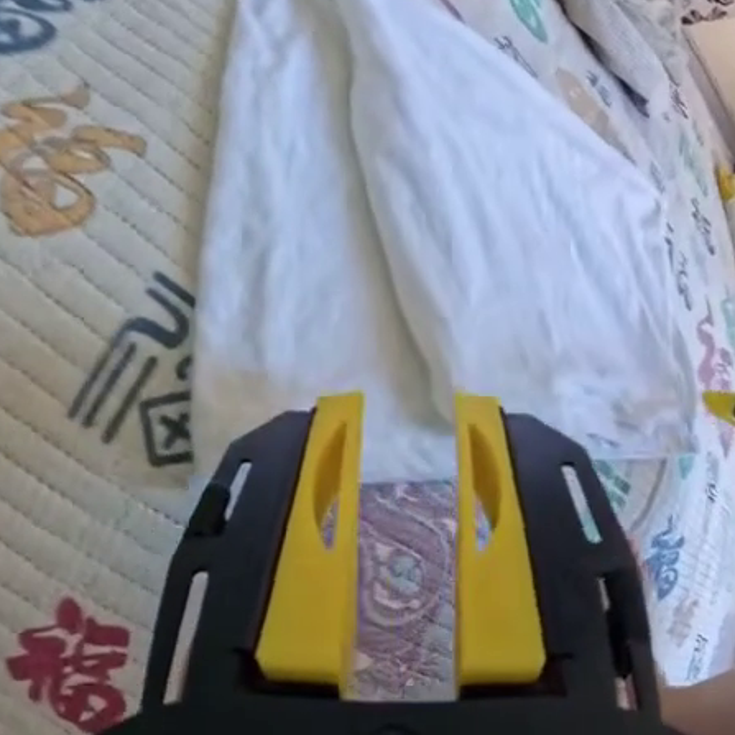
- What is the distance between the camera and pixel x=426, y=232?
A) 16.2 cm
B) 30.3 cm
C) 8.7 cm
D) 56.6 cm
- B)
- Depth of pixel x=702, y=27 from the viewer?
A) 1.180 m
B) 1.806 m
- A)
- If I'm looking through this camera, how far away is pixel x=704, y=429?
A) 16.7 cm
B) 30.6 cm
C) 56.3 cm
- C)
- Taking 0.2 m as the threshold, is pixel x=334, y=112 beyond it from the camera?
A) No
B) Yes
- B)
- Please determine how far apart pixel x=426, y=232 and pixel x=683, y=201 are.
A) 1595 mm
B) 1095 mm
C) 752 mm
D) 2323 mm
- C)
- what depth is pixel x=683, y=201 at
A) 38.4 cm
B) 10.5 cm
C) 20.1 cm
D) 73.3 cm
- D)
